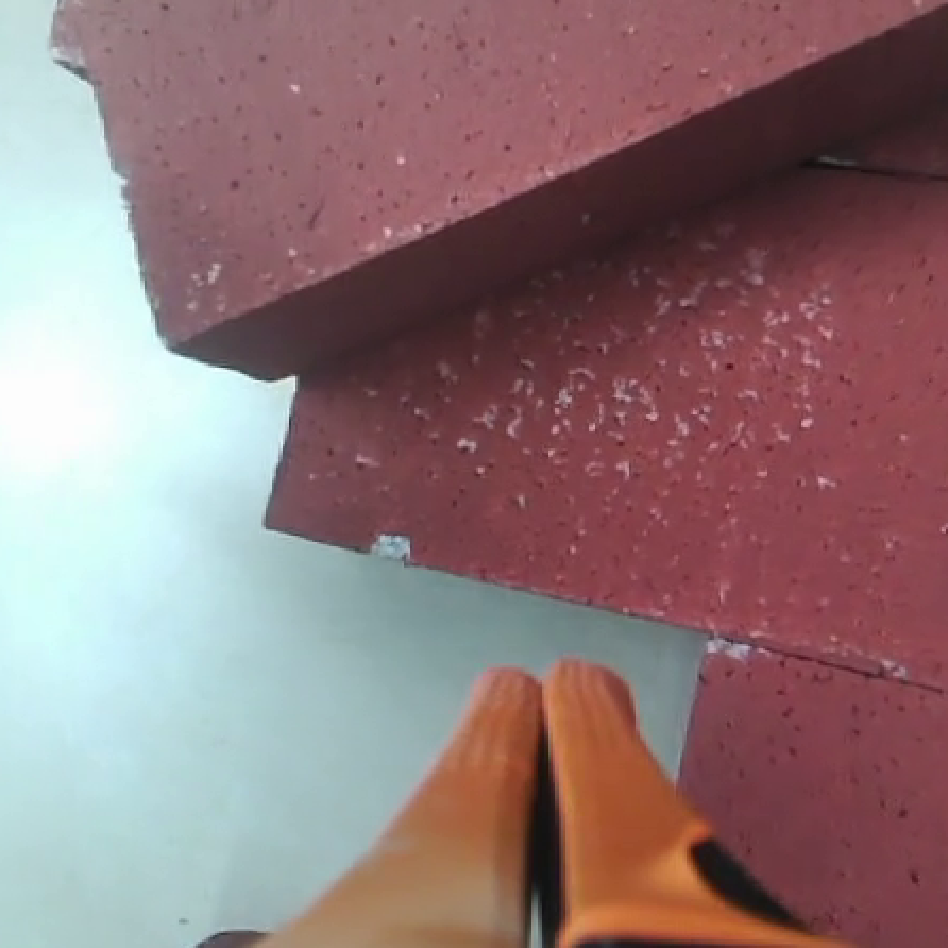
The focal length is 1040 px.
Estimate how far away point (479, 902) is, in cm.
7.2
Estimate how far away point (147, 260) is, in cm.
25.0
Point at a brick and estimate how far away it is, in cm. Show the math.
Pixel: (855, 419)
Edge pixels: (743, 641), (855, 174)
Size in pixels = √((855 - 743)² + (641 - 174)²) = 480 px
Actual size ≈ 11.9 cm
Distance = focal length × actual size / size in pixels = 1040 × 11.9 / 480 = 25.8 cm
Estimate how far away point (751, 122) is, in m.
0.231
